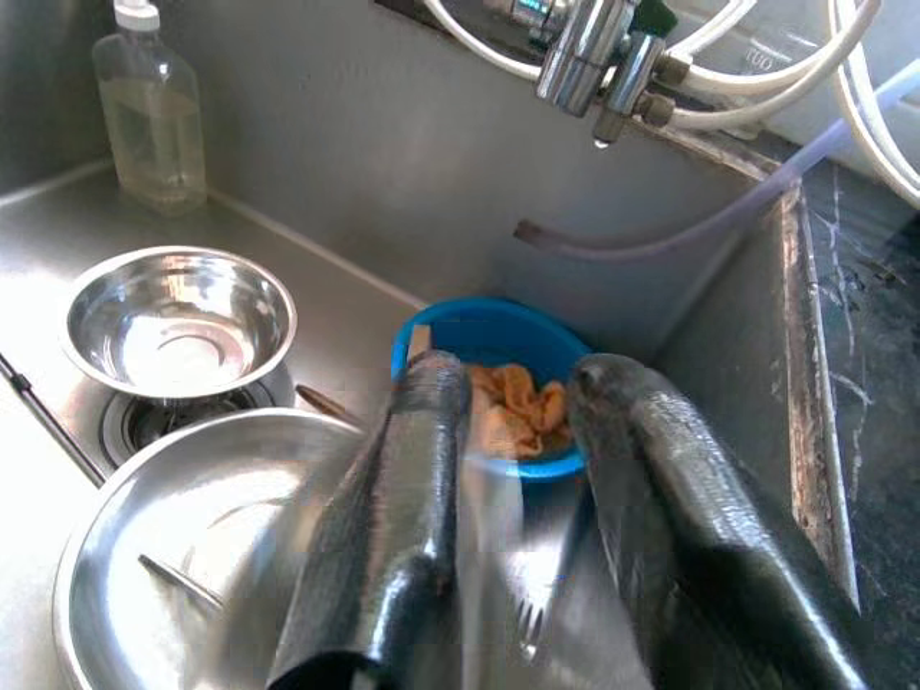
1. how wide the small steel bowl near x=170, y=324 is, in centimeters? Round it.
14 centimeters
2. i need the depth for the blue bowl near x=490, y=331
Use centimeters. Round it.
45 centimeters
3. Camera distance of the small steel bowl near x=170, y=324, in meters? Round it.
0.42 meters
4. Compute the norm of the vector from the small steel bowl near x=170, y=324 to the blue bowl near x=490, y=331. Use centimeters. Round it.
24 centimeters
